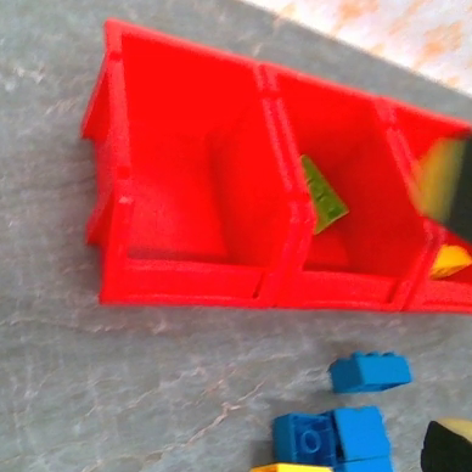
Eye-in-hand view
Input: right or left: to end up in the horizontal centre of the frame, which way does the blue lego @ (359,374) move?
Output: Left.
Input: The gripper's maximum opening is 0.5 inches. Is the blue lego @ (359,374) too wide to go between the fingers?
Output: Yes.
